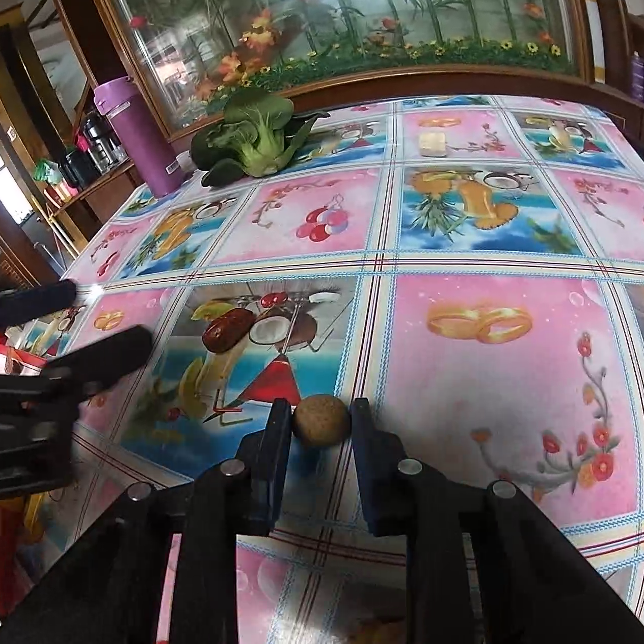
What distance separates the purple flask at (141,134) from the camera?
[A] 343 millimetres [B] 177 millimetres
[A] 343 millimetres
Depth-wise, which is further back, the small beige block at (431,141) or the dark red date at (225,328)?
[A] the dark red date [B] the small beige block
[B] the small beige block
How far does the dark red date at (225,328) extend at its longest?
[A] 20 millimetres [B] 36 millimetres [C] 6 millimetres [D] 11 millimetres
[B] 36 millimetres
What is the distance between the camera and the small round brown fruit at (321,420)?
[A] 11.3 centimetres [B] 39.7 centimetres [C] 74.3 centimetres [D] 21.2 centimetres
[A] 11.3 centimetres
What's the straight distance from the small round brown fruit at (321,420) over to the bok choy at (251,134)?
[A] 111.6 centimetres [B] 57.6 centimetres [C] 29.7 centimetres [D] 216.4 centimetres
[C] 29.7 centimetres
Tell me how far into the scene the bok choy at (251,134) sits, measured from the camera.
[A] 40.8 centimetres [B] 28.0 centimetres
[B] 28.0 centimetres
